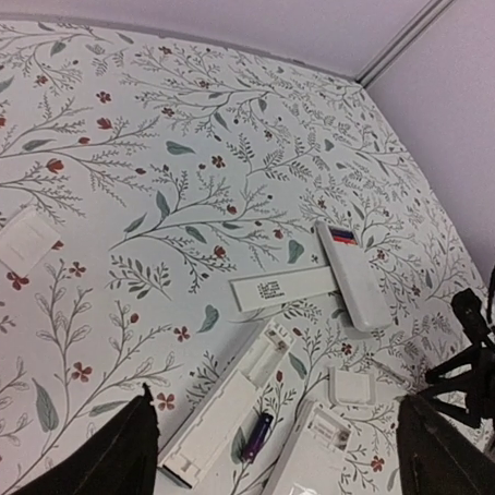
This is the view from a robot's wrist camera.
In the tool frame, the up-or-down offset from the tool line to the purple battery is 16.4 centimeters down.
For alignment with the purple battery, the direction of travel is left.
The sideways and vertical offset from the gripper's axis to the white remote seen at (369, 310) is 9.2 centimeters right and 14.3 centimeters down.
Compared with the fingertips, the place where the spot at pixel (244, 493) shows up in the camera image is lower.
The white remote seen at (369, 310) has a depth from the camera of 36.2 centimeters.
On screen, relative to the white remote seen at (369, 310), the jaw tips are lower.
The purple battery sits 24.9 centimeters from the camera.
